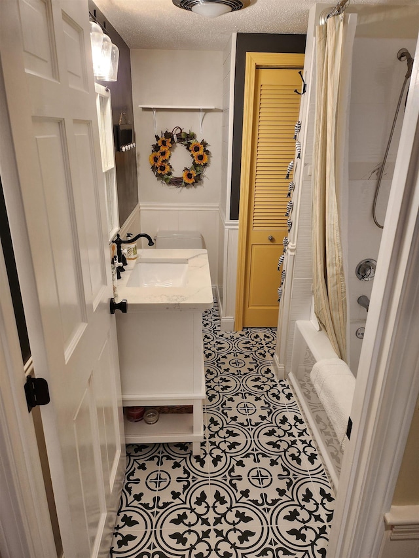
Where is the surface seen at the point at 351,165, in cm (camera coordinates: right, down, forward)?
(81, -65, 220)

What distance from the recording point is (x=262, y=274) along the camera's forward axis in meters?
3.33

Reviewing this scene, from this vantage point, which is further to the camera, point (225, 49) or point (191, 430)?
point (225, 49)

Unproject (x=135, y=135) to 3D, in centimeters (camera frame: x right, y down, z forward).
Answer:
(-68, -131, 351)

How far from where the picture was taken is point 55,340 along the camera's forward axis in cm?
97

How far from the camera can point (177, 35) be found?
9.24ft

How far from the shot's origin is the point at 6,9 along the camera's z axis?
711 mm

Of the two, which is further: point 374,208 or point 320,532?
point 374,208

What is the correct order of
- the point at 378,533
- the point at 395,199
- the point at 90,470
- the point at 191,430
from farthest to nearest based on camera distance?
the point at 191,430 > the point at 90,470 > the point at 378,533 > the point at 395,199

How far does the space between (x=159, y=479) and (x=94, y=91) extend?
1791 mm

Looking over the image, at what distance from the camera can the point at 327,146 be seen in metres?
1.94

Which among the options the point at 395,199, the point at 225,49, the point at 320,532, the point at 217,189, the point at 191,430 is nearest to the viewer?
the point at 395,199

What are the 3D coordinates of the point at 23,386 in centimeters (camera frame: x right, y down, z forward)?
(-44, 25, 91)

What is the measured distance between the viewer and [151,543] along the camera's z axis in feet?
5.40

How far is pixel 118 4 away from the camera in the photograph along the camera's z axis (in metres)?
2.08

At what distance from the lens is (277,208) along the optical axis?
10.3 ft

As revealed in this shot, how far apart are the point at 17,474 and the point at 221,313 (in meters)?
2.64

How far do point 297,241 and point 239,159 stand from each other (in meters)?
1.01

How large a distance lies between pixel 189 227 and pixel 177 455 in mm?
2297

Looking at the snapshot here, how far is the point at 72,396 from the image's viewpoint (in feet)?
3.62

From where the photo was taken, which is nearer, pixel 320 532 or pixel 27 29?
pixel 27 29

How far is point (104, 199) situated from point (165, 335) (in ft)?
2.46

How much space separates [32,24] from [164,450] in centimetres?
200
